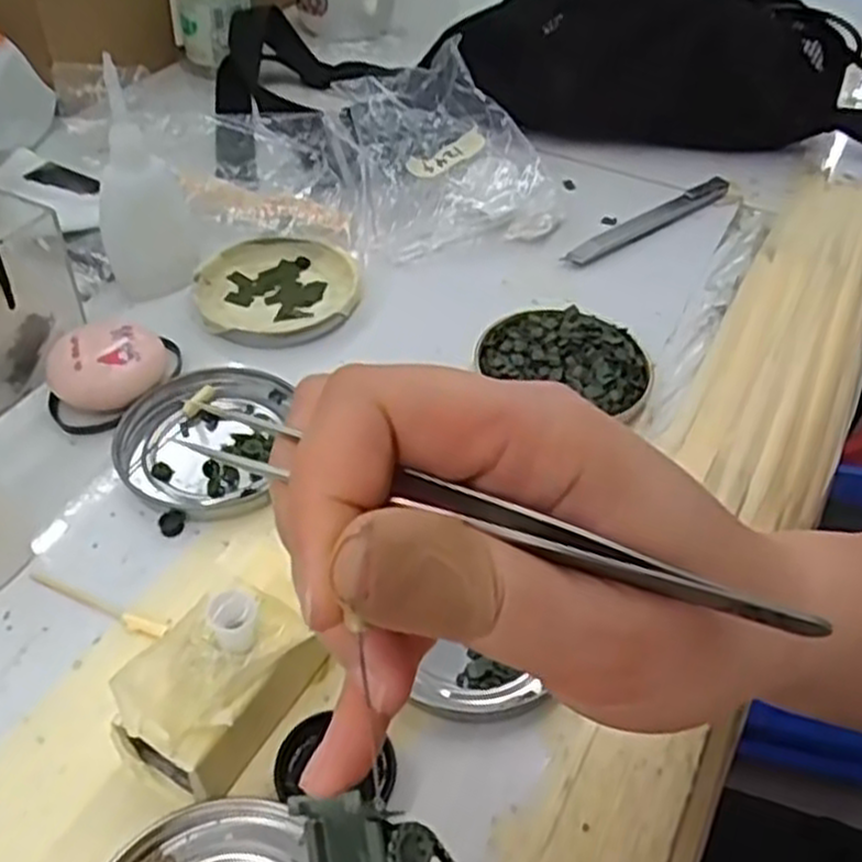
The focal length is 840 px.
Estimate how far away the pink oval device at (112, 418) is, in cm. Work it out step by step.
Endpoints: (54, 421), (181, 359)
Actual span ≈ 6.1 cm
Apparent span = √((181 - 54)² + (421 - 359)²) = 141 px
Distance = focal length × actual span / apparent span = 840 × 6.1 / 141 = 36.3 cm
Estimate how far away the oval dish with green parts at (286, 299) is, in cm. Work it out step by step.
Endpoints: (193, 292), (359, 292)
Actual span ≈ 8.3 cm
Apparent span = 359 - 193 = 166 px
Distance = focal length × actual span / apparent span = 840 × 8.3 / 166 = 42.0 cm
